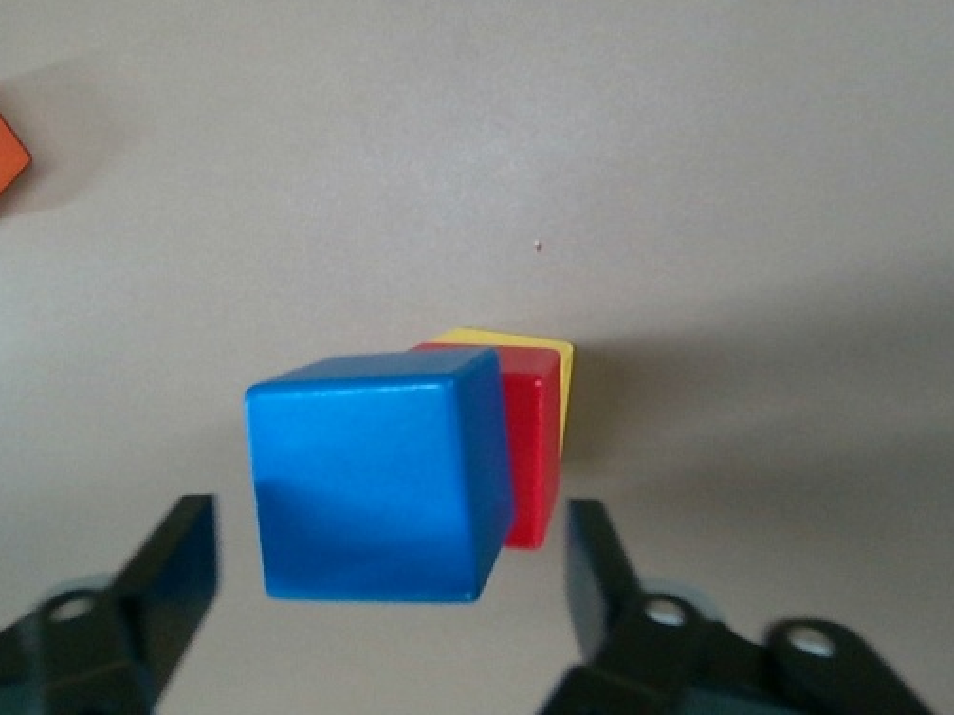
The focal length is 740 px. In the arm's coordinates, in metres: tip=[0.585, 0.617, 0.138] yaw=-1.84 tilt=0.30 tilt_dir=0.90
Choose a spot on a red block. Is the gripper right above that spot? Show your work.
Red block: at (528, 368)
Where the gripper would land: (398, 529)
Gap right in the picture ≈ 0.024 m
Gap up in the picture ≈ 0.031 m
Picture right, in the arm's axes = (cos(yaw), sin(yaw)) = (cos(-1.84), sin(-1.84)) = (-0.266, -0.964)
Picture up, in the arm's axes = (-sin(yaw), cos(yaw)) = (0.964, -0.266)
Move = gap right × picture right + gap up × picture up = 0.024 × (-0.266, -0.964) + 0.031 × (0.964, -0.266) = (0.023, -0.031) m
Target = tip + move = (0.585, 0.617) + (0.023, -0.031) = (0.608, 0.586) m
Length of the move = √(0.023² + (-0.031)²) = 0.039 m
Lined up (within 0.02 m)? 0.039 ≥ 0.02, so no
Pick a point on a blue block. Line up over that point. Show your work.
Blue block: at (380, 450)
Where the gripper would land: (398, 529)
Gap right in the picture ≈ 0.001 m
Gap up in the picture ≈ 0.021 m
Picture right, in the arm's axes = (cos(yaw), sin(yaw)) = (cos(-1.84), sin(-1.84)) = (-0.266, -0.964)
Picture up, in the arm's axes = (-sin(yaw), cos(yaw)) = (0.964, -0.266)
Move = gap right × picture right + gap up × picture up = 0.001 × (-0.266, -0.964) + 0.021 × (0.964, -0.266) = (0.020, -0.007) m
Target = tip + move = (0.585, 0.617) + (0.020, -0.007) = (0.605, 0.610) m
Length of the move = √(0.020² + (-0.007)²) = 0.021 m
Lined up before moving (within 0.02 m)? 0.021 ≥ 0.02, so no
